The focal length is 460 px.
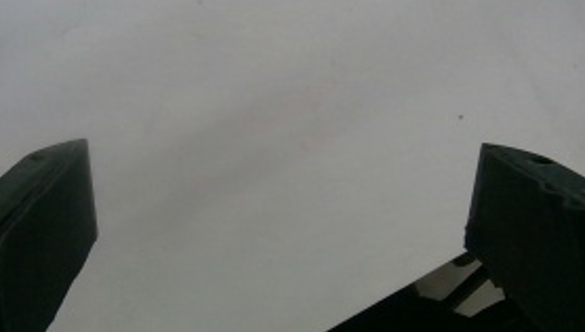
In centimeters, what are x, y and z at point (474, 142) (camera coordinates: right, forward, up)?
(7.9, 21.3, 1.1)

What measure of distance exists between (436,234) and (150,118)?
5.33 inches

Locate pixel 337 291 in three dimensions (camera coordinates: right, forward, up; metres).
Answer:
(0.019, 0.209, -0.055)

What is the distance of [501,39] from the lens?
210 millimetres

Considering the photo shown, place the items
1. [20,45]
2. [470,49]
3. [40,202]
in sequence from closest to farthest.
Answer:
[40,202] → [20,45] → [470,49]

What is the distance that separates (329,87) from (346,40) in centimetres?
2.1

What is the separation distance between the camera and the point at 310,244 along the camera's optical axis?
0.205m

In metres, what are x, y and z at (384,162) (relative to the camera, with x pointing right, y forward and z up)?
(0.039, 0.207, 0.002)

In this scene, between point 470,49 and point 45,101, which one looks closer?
point 45,101

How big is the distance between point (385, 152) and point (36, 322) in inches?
6.34

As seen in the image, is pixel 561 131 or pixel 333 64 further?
pixel 561 131

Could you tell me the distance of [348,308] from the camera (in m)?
0.211

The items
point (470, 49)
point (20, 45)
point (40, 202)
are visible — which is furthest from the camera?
point (470, 49)

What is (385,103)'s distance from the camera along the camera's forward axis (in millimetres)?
204

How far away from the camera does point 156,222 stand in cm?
19.2

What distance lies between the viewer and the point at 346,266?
20.9 centimetres

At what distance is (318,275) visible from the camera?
207mm

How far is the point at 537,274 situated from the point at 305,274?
0.133 m

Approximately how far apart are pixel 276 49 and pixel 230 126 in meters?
0.039

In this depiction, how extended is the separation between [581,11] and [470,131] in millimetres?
73

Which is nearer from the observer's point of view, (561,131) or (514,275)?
(514,275)

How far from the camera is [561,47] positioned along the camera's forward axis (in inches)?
8.47

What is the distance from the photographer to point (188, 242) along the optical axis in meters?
0.195
